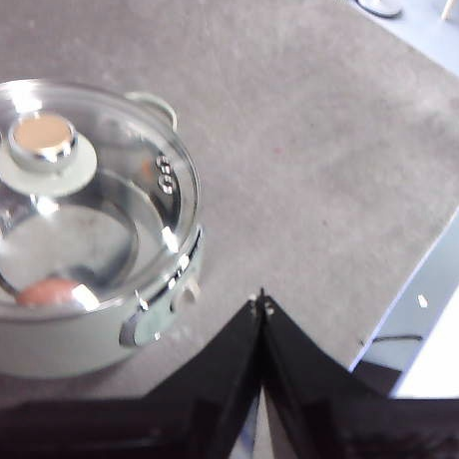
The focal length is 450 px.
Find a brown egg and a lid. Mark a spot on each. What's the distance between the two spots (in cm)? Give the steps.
Brown egg: pixel (50, 291), depth ≈ 35.5 cm
Lid: pixel (66, 185), depth ≈ 34.2 cm
Offset across the image ≈ 8.4 cm
Depth offset = 35.5 - 34.2 = 1.3 cm
Distance = sqrt(offset across the image^2 + depth offset^2) = sqrt(8.4^2 + 1.3^2) = 8.5 cm
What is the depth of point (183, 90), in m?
0.689
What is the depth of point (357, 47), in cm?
86.3
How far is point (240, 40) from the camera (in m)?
0.796
